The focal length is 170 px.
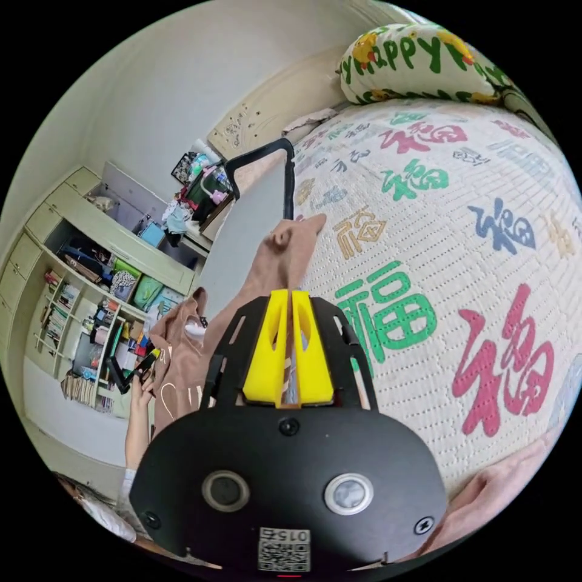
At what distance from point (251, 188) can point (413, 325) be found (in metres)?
1.038

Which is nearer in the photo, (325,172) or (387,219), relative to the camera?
(387,219)

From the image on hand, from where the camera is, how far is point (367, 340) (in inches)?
5.79

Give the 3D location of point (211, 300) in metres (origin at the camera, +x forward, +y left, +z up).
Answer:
(0.426, 0.218, -0.015)

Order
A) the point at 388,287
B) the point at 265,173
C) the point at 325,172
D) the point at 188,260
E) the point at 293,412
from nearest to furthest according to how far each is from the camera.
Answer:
the point at 293,412, the point at 388,287, the point at 325,172, the point at 265,173, the point at 188,260

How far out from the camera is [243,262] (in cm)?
39.0

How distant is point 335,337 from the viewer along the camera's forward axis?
0.081 meters

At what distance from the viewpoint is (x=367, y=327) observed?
15.2 centimetres

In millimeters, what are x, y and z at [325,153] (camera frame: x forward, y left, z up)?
(459, -109, 476)

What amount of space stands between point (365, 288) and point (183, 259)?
2752mm

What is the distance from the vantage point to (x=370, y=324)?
151 millimetres

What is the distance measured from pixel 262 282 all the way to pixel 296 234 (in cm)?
9.3

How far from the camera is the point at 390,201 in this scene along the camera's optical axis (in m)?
0.191

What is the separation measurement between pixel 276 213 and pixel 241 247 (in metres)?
0.135

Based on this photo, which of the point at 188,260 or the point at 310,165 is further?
the point at 188,260

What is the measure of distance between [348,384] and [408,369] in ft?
0.301

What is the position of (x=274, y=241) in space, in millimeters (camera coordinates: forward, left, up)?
(266, 29, 85)

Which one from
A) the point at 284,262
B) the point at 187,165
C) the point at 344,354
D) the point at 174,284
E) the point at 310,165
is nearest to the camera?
the point at 344,354

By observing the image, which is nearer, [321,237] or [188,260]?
[321,237]

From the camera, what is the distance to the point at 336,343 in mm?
78

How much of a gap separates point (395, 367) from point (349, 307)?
7.7 cm

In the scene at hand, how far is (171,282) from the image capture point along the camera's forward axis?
183.4 centimetres

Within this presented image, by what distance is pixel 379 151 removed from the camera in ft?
0.843
